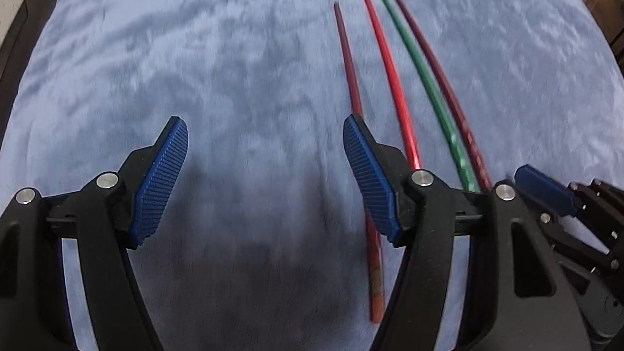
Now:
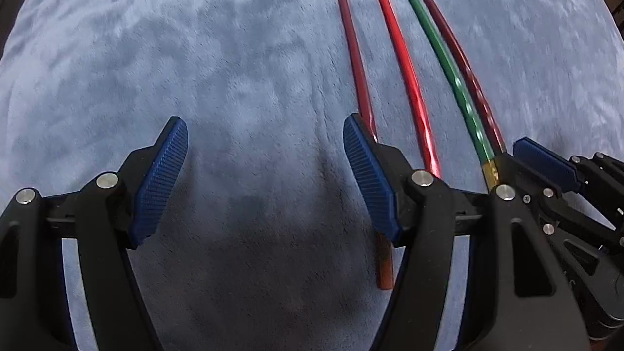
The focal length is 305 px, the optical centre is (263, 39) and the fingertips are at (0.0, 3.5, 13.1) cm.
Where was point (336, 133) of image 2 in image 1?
[337, 185]
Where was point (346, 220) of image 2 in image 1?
[344, 263]
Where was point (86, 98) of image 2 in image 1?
[104, 147]
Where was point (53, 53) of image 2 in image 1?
[71, 100]
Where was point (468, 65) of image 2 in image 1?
[464, 119]
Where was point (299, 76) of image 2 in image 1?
[306, 134]
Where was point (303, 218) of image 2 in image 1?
[305, 262]
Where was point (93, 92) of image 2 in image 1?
[111, 141]
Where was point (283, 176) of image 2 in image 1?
[289, 226]
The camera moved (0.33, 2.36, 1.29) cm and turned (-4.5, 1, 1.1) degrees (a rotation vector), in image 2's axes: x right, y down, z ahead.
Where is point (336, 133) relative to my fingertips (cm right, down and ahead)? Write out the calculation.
In image 1: (337, 185)
Lens distortion: too large to triangulate
Estimated depth ≈ 16.0 cm
Right of the camera ≈ 4.1 cm
Down from the camera ≈ 5.2 cm
From the fingertips = (right, down, depth) − fingertips = (4.1, 5.2, 16.0) − (0.0, 3.5, 13.1) = (4.1, 1.7, 2.9) cm
Between the fingers? no
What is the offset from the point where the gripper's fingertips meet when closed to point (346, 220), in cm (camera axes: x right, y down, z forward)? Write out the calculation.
In image 1: (344, 263)
Lens distortion: too large to triangulate
Estimated depth ≈ 13.3 cm
Right of the camera ≈ 4.3 cm
Down from the camera ≈ 9.4 cm
From the fingertips = (right, down, depth) − fingertips = (4.3, 9.4, 13.3) − (0.0, 3.5, 13.1) = (4.3, 5.9, 0.2) cm
Between the fingers? no
